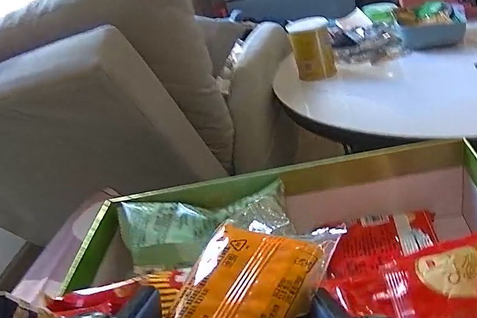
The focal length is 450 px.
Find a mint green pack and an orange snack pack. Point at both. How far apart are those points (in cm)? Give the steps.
Mint green pack: pixel (168, 226), depth ≈ 30.6 cm
Orange snack pack: pixel (240, 314), depth ≈ 12.4 cm
Offset in the image plane ≈ 4.7 cm
Depth offset = 30.6 - 12.4 = 18.2 cm
Distance = sqrt(offset in the image plane^2 + depth offset^2) = sqrt(4.7^2 + 18.2^2) = 18.8 cm
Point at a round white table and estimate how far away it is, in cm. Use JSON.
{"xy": [439, 96], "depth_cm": 69.8}
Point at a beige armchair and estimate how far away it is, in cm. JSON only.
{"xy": [60, 96], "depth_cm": 48.9}
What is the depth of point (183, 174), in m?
0.648
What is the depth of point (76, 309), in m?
0.236
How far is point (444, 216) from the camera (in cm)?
31.6
